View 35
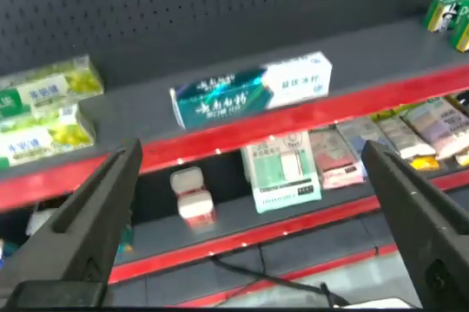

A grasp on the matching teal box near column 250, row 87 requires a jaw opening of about 2.3 inches.
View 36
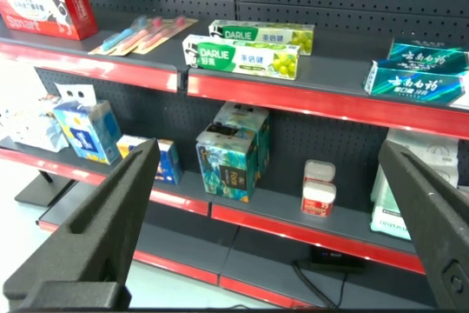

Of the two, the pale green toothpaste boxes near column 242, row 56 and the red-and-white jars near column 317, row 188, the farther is the red-and-white jars.
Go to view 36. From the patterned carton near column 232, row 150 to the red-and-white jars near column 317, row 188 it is 9.6 inches.
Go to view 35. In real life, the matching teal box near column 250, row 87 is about 8.7 inches long.
